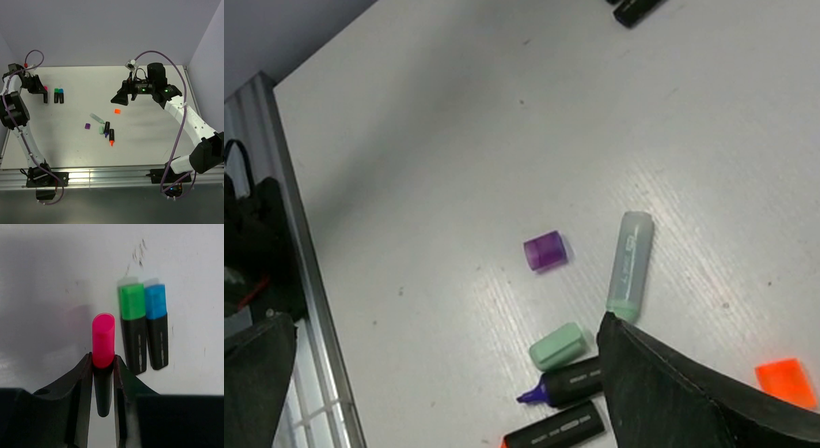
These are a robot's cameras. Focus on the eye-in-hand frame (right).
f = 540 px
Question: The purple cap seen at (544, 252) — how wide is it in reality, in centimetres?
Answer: 3.6 cm

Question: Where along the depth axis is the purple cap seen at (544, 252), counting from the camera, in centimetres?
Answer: 44.3 cm

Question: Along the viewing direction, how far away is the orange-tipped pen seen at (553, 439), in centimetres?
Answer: 38.9 cm

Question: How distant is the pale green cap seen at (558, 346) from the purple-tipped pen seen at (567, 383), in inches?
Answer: 1.1 in

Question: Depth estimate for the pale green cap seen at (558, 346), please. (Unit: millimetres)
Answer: 407 mm

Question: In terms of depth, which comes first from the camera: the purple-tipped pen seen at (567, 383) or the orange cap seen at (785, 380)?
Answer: the orange cap

